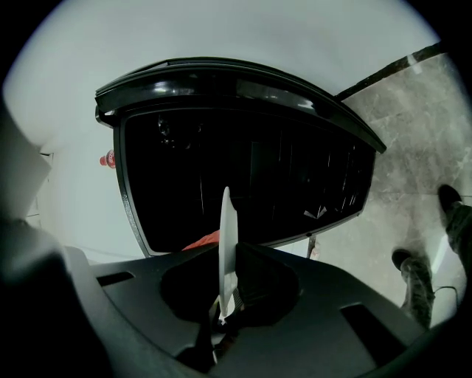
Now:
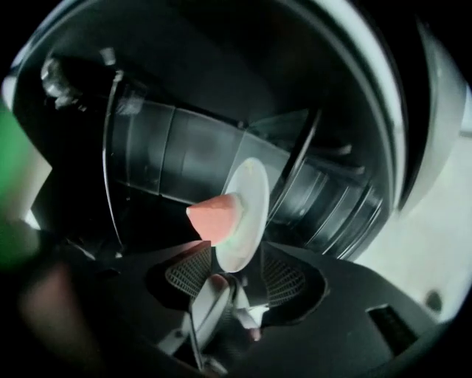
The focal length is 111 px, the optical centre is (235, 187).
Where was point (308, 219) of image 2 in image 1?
[313, 184]
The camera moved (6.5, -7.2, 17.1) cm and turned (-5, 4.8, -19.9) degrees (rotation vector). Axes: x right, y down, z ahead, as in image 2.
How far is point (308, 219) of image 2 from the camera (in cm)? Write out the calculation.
In image 1: (313, 184)
Lens distortion: too large to triangulate
Depth by eye ≈ 45.9 cm
